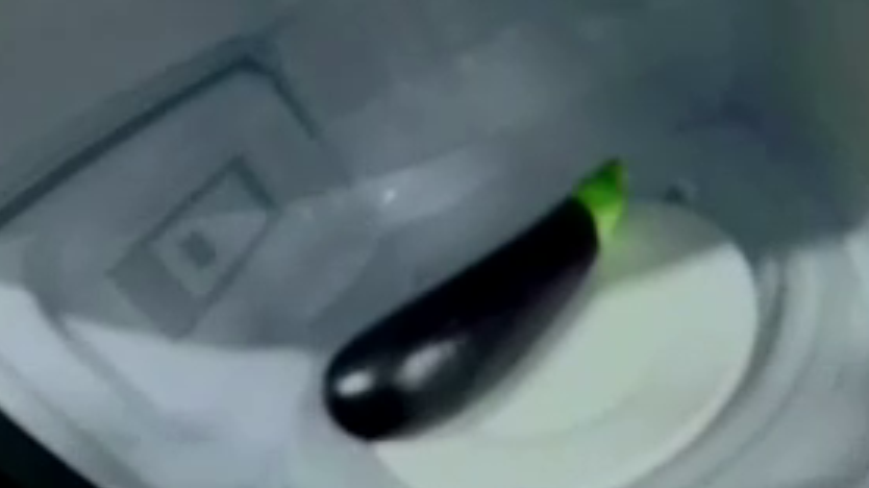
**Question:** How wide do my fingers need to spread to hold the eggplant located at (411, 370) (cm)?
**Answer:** Looks like 3.7 centimetres.

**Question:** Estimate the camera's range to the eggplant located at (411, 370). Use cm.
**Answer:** 15.0 centimetres, roughly.

